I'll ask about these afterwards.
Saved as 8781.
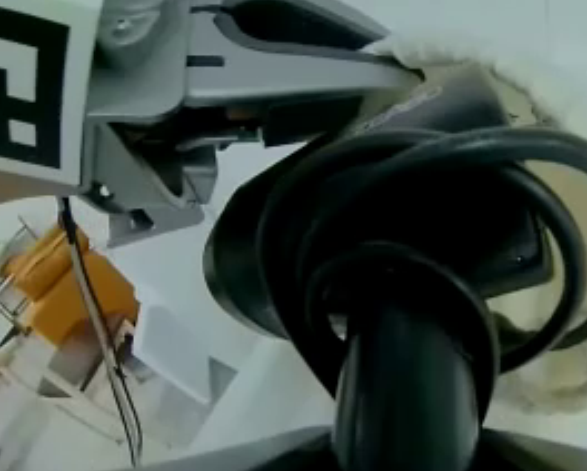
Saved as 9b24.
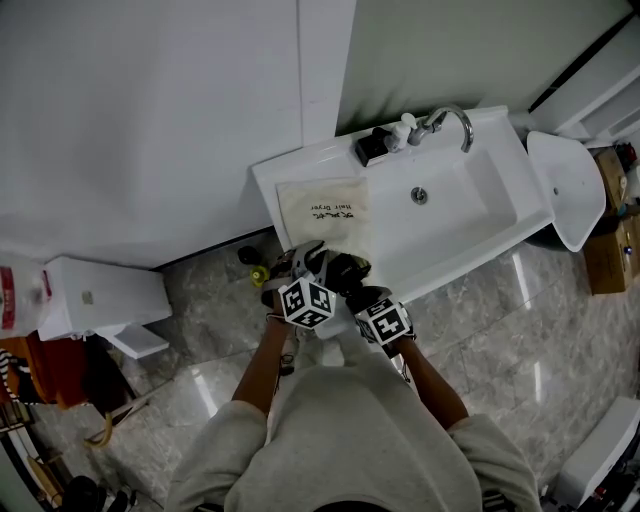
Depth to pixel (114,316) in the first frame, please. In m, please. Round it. Approx. 1.32 m
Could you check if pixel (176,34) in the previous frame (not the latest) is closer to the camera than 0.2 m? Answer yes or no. Yes
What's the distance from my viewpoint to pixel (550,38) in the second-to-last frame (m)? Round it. Approx. 0.28 m
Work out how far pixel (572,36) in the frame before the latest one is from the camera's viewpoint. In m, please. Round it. Approx. 0.26 m
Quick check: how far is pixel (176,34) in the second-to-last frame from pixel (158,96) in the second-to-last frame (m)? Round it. Approx. 0.03 m
